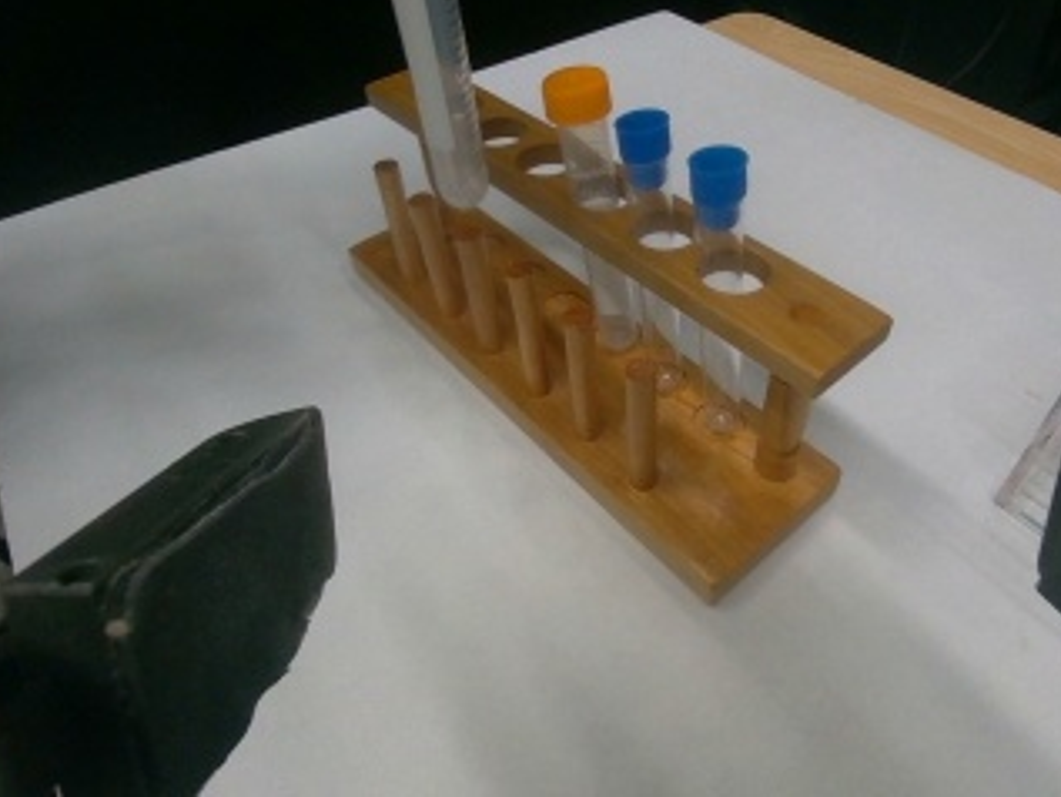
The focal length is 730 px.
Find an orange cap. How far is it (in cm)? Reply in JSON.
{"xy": [574, 85], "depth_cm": 21.9}
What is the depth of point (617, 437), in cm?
26.9
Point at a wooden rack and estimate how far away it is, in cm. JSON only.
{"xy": [707, 493], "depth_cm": 25.1}
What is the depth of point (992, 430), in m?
0.287
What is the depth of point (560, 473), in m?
0.277
